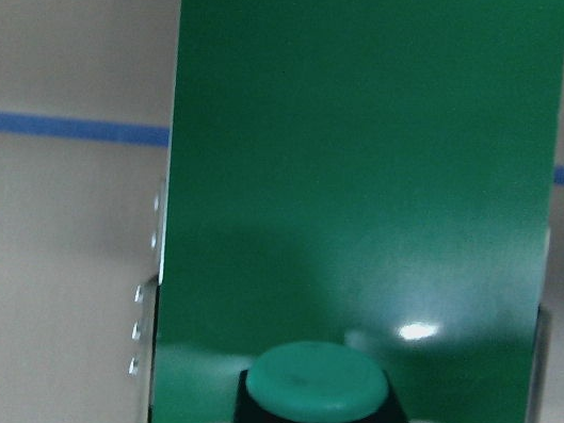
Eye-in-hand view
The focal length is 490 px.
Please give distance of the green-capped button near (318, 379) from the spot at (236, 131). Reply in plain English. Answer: Around 0.093 m, point to point.
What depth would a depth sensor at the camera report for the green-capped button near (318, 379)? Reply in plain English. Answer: It's 0.143 m away.
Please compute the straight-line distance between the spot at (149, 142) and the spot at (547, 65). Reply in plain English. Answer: Roughly 0.183 m.
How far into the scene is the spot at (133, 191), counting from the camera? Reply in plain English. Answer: That's 0.256 m.
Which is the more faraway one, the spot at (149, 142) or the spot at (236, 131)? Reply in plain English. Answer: The spot at (149, 142) is deeper.
